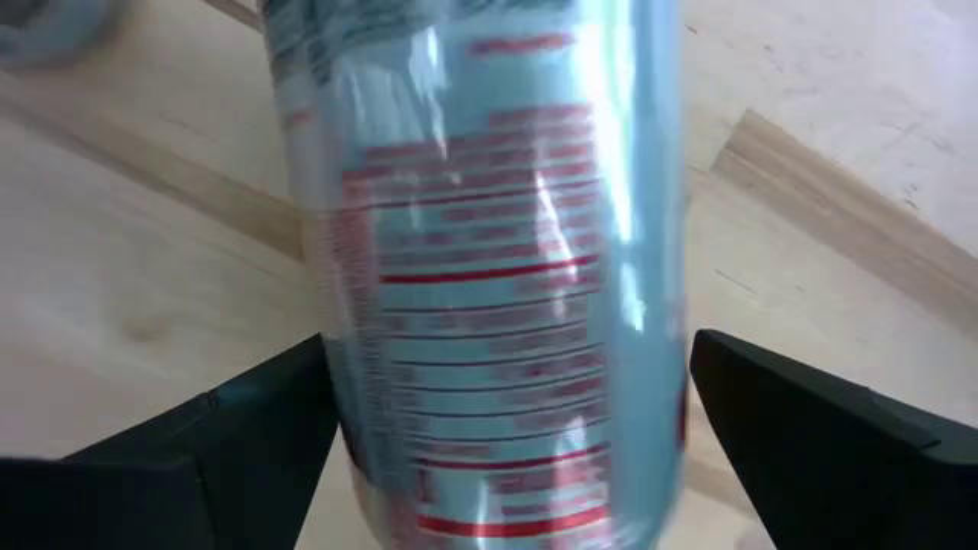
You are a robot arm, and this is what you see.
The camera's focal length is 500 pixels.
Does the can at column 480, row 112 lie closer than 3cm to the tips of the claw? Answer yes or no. no
